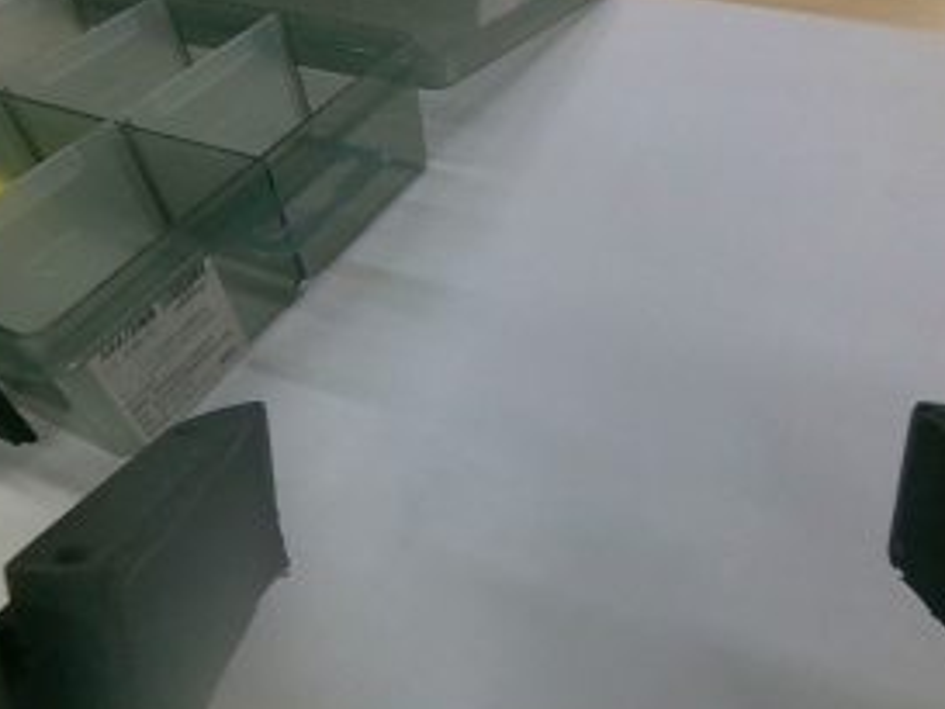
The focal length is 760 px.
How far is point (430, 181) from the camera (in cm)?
23.0
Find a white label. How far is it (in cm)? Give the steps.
Position in the image: (171, 354)
Endpoints: (117, 403), (230, 306)
Span in pixels = √((230 − 117)² + (403 − 306)²) = 149 px
Physical span ≈ 3.3 cm
Distance from the camera = focal length × physical span / span in pixels = 760 × 3.3 / 149 = 16.8 cm
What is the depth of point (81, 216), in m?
0.183
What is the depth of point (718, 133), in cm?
23.5
